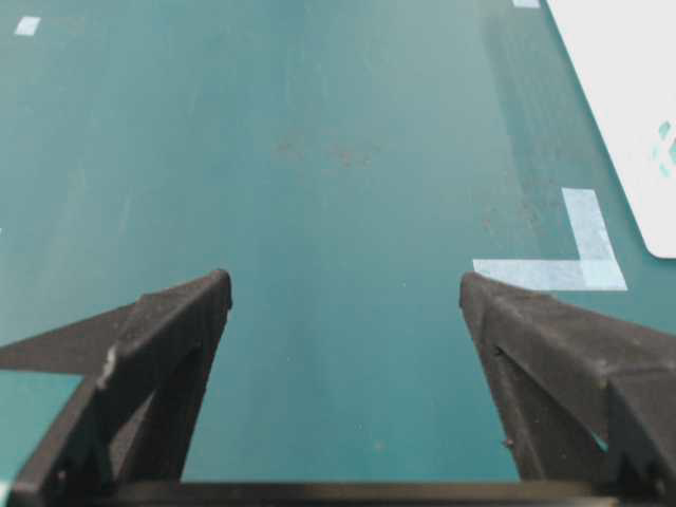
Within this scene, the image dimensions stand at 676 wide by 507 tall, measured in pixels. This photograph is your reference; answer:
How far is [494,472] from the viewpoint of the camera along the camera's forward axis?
0.877ft

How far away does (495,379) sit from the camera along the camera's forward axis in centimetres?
13.6

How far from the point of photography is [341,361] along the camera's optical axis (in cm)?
29.1

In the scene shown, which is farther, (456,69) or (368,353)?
(456,69)

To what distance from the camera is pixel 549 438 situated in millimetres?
120

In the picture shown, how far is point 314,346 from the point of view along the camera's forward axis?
29.4 cm

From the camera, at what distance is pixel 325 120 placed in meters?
0.38

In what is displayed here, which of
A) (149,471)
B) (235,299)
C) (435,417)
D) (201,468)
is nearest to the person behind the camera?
(149,471)

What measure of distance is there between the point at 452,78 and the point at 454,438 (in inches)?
9.09

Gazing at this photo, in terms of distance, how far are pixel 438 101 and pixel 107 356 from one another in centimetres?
33.6

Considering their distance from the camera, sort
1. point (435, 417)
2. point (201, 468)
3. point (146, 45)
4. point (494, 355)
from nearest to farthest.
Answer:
point (494, 355), point (201, 468), point (435, 417), point (146, 45)

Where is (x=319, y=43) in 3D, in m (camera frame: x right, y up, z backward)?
(-0.009, 0.135, -0.423)

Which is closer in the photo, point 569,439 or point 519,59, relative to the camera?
point 569,439

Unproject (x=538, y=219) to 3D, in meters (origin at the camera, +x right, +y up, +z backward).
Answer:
(0.104, 0.023, -0.351)

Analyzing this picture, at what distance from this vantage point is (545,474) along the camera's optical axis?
0.379ft

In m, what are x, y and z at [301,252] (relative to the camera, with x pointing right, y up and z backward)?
(-0.015, 0.005, -0.324)

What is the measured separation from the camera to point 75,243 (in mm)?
314

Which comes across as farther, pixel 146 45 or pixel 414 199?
pixel 146 45

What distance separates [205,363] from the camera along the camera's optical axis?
0.14 meters

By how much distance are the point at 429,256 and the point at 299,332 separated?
0.251 feet

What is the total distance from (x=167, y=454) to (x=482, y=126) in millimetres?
315

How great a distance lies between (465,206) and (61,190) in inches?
7.89
